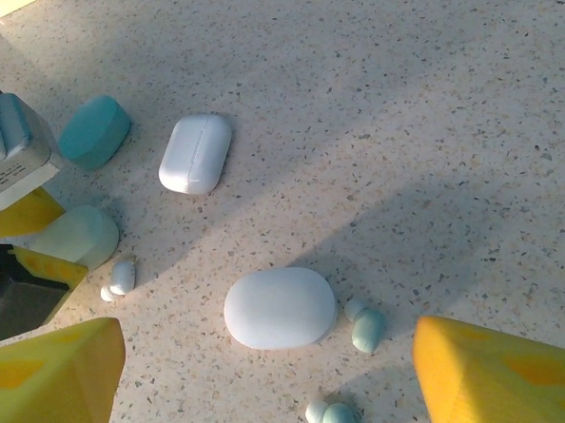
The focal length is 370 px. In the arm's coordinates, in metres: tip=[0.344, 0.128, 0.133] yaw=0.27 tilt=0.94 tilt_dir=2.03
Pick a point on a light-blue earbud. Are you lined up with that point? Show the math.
Light-blue earbud: pixel (367, 328)
Going straight down, the gripper lands at: (324, 359)
Error right in the picture ≈ 0.025 m
Error up in the picture ≈ 0.014 m
Picture right, in the arm's axes = (cos(yaw), sin(yaw)) = (cos(0.27), sin(0.27)) = (0.964, 0.267)
Picture up, in the arm's axes = (-sin(yaw), cos(yaw)) = (-0.267, 0.964)
Move = error right · picture right + error up · picture up = 0.025 · (0.964, 0.267) + 0.014 · (-0.267, 0.964) = (0.020, 0.020) m
Goal = tip + move = (0.344, 0.128) + (0.020, 0.020) = (0.364, 0.148) m
Distance to move = √(0.020² + 0.020²) = 0.028 m
Lined up (within 0.02 m)? 0.028 ≥ 0.02, so no
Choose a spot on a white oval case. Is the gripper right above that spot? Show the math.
White oval case: pixel (280, 307)
Going straight down, the gripper lands at: (324, 359)
Error right in the picture ≈ -0.017 m
Error up in the picture ≈ 0.024 m
Picture right, in the arm's axes = (cos(yaw), sin(yaw)) = (cos(0.27), sin(0.27)) = (0.964, 0.267)
Picture up, in the arm's axes = (-sin(yaw), cos(yaw)) = (-0.267, 0.964)
Move = error right · picture right + error up · picture up = -0.017 · (0.964, 0.267) + 0.024 · (-0.267, 0.964) = (-0.023, 0.019) m
Goal = tip + move = (0.344, 0.128) + (-0.023, 0.019) = (0.321, 0.147) m
Distance to move = √((-0.023)² + 0.019²) = 0.030 m
Lined up (within 0.02 m)? 0.030 ≥ 0.02, so no
